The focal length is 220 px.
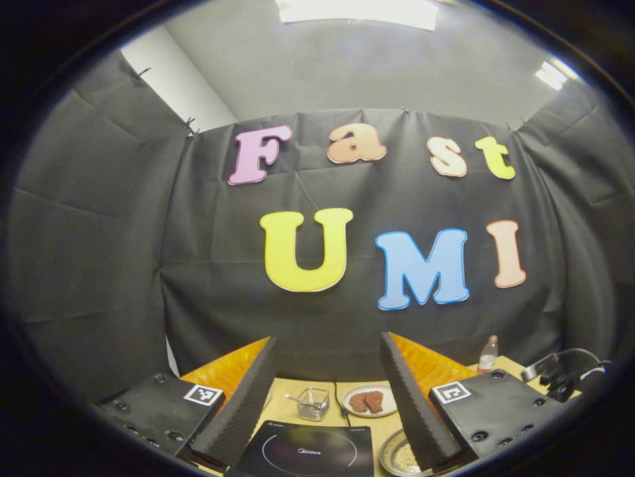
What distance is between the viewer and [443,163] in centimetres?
84.3

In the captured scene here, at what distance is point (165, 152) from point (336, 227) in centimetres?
103.4

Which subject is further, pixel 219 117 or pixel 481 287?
pixel 219 117

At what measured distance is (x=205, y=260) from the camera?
2.823 ft

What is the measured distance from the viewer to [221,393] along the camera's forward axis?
0.204 feet

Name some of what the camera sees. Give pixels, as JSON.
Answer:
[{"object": "pot", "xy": [398, 461]}, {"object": "cooktop", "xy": [309, 457]}]

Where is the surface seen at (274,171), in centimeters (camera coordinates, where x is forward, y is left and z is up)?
(93.7, 19.9, 34.7)

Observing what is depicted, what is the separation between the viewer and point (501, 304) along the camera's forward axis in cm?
64.2

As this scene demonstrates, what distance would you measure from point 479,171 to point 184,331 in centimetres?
169.7

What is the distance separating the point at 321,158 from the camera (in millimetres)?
921

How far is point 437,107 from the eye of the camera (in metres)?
1.874

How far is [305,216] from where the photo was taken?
868mm

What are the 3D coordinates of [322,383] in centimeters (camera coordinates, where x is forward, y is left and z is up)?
(70.5, -1.4, -67.5)

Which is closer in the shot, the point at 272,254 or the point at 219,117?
the point at 272,254

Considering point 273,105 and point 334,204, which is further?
point 273,105

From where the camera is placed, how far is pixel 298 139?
968 mm

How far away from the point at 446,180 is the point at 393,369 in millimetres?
980

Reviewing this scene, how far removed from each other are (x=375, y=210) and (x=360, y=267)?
26.7 cm
